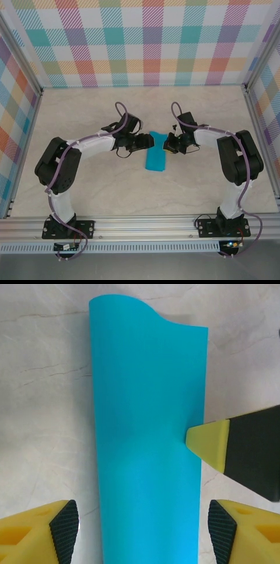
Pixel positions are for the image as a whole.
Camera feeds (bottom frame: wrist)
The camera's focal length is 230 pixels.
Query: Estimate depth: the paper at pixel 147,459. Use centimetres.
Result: About 15.5cm.
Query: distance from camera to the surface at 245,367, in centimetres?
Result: I'd estimate 23.3cm.
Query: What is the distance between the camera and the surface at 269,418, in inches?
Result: Close to 5.0in.
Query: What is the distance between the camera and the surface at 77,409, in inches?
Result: Its depth is about 5.4in.
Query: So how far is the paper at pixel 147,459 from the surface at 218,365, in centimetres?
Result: Looks like 11.6cm.
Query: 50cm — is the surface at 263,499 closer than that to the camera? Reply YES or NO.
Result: YES
